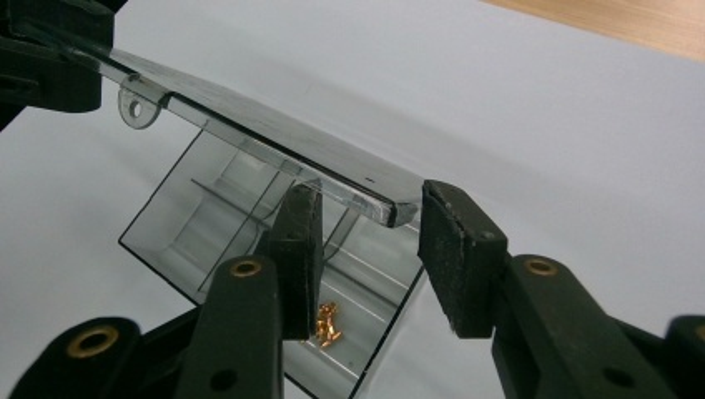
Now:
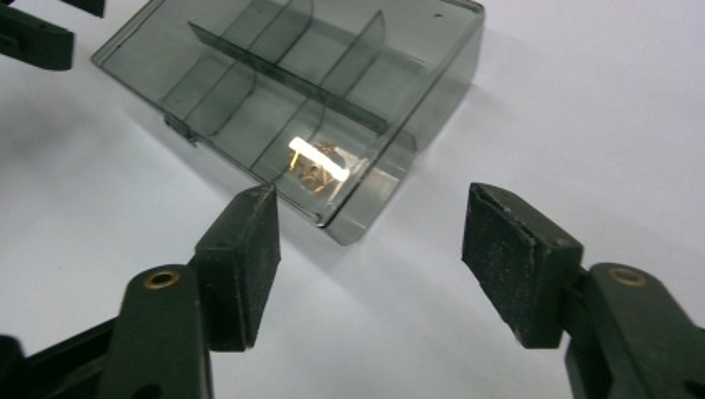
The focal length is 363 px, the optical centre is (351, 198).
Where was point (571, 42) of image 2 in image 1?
[526, 194]
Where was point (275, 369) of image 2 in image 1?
out of view
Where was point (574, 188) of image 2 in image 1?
hidden
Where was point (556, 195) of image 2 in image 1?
hidden
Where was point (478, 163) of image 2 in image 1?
hidden
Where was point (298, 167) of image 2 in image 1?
hidden
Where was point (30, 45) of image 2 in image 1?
moved
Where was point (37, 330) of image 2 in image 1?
out of view
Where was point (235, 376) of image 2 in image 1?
out of view
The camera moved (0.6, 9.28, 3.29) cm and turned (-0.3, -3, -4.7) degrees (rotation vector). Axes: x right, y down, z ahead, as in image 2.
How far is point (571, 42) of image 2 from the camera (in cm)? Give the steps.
Match in image 1: (526, 194)
Lens distortion: small
Without the rotation = (526, 194) rotated by (0.3, 3, 4.7) degrees = (550, 208)
Parallax in y = 208 − 42 = 166 px
Pixels from centre = 208 − 198 = 10 px
Depth = (focal length × move down − pixels from centre × move ahead) / parallax = (363 × 9.28 − 10 × 3.29) / 166 = (3368.64 − 32.9) / 166 = 3335.74 / 166 = 20.1 cm
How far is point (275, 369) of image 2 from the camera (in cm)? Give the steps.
Match in image 1: out of view, so can't triangulate
Estimated depth ≈ 17.0 cm
